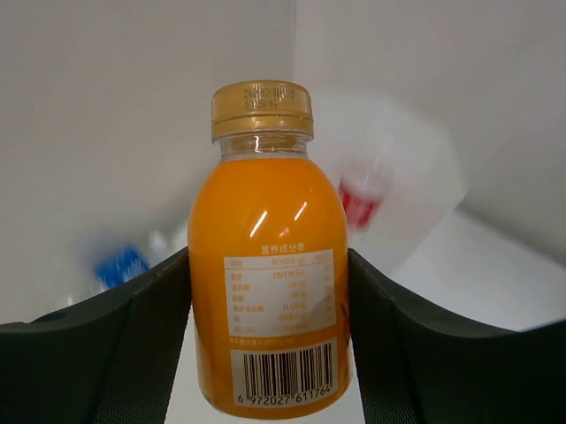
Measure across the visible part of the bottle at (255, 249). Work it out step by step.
Physical span ≈ 5.6 cm
Opposite edges: (189, 252), (347, 247)
Span in pixels = √((347 − 189)² + (252 − 247)²) = 158 px
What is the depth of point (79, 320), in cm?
7.2
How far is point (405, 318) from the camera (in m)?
0.076
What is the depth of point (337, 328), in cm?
11.7
